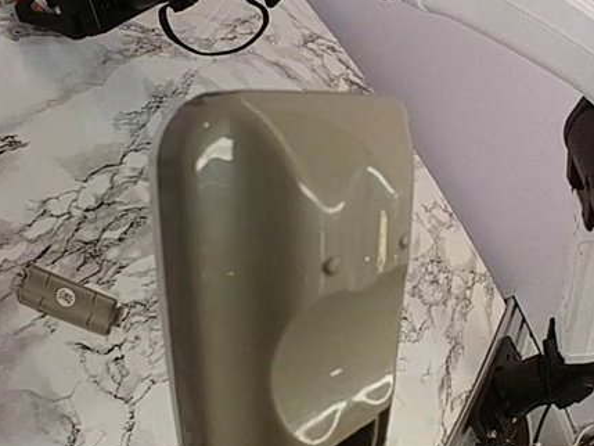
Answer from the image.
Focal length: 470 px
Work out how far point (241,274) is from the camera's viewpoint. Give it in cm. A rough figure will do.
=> The camera is 6 centimeters from point (241,274).
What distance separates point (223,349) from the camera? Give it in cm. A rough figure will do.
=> Its depth is about 6 centimeters.
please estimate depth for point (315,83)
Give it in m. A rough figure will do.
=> I'd say 0.57 meters.
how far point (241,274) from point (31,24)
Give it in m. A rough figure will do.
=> Close to 0.36 meters.
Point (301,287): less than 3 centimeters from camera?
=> no
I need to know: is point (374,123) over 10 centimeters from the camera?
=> no
